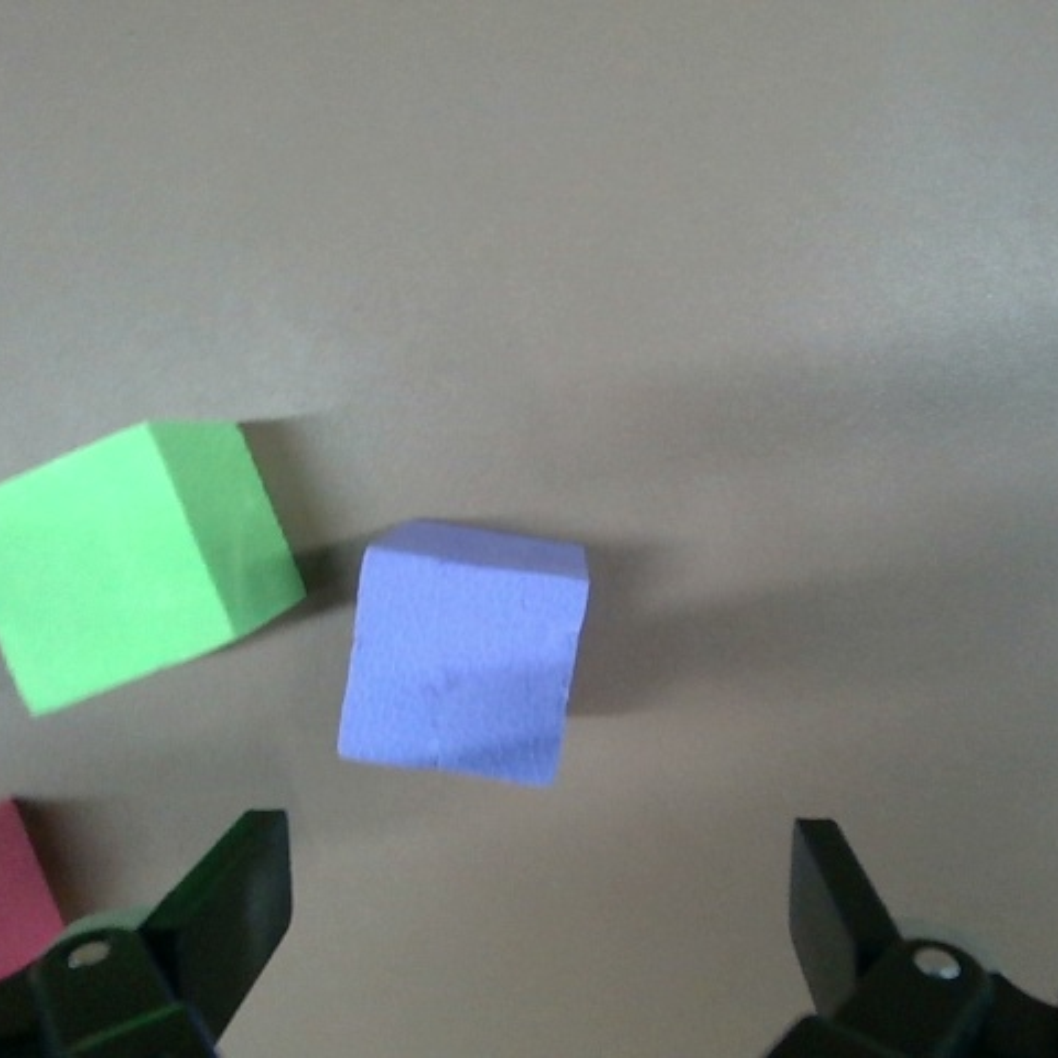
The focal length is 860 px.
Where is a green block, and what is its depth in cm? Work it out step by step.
Position in the image: (120, 560)
Opposite edges: (79, 448), (167, 665)
Size in pixels = sqrt((167 - 79)^2 + (665 - 448)^2) = 234 px
Physical size: about 5.9 cm
Depth = focal length * physical size / size in pixels = 860 * 5.9 / 234 = 21.7 cm
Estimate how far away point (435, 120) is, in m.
0.261
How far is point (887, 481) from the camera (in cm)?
28.1
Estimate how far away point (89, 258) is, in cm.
26.3
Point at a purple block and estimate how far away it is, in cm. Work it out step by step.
Position in the image: (468, 622)
Opposite edges: (356, 636), (570, 665)
Size in pixels = sqrt((570 - 356)^2 + (665 - 636)^2) = 216 px
Physical size: about 5.6 cm
Depth = focal length * physical size / size in pixels = 860 * 5.6 / 216 = 22.3 cm
